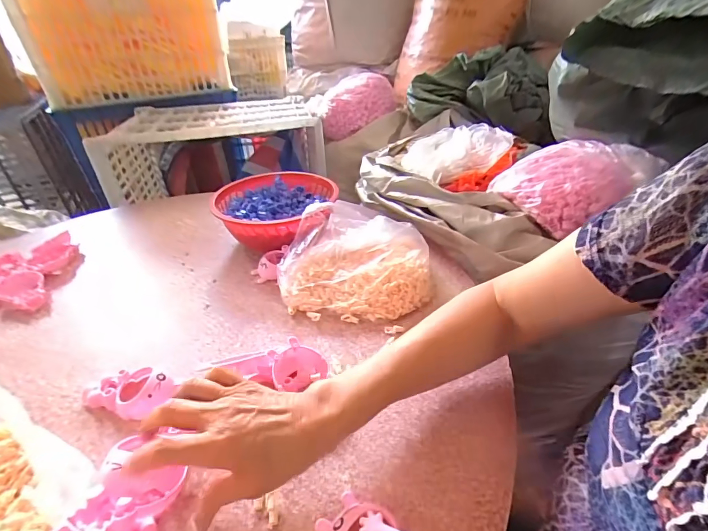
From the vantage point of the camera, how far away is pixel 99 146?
1.026m

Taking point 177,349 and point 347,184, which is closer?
point 177,349

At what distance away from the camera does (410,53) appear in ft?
4.895

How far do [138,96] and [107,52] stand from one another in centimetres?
16.8

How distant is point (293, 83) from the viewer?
2.223m

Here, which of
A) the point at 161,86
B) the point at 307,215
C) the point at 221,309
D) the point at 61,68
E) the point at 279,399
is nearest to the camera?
the point at 279,399

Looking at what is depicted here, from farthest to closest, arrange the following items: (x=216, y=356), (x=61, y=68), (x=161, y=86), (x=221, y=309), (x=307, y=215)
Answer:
(x=161, y=86) > (x=61, y=68) > (x=307, y=215) > (x=221, y=309) > (x=216, y=356)

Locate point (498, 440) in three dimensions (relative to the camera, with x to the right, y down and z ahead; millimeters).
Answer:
(139, 169, 348)

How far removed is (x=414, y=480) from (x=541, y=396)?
494 millimetres

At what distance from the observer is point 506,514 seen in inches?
11.75

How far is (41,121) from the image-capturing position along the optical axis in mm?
1457

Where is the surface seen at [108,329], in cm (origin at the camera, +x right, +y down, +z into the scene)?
(-34.0, 8.8, 50.2)

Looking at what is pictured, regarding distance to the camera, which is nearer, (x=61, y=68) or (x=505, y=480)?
(x=505, y=480)

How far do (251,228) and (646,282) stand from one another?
19.85 inches

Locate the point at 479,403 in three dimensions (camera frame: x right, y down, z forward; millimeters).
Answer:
(134, 148, 386)

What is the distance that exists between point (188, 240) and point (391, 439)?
55.1 centimetres

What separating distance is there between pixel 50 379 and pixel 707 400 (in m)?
0.598

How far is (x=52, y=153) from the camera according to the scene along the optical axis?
5.057 feet

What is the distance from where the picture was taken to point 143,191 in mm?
1345

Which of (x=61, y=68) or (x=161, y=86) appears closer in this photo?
(x=61, y=68)

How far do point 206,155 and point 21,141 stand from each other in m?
0.767

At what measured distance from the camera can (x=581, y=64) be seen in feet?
2.166

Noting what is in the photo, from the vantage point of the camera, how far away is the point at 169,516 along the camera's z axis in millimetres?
304
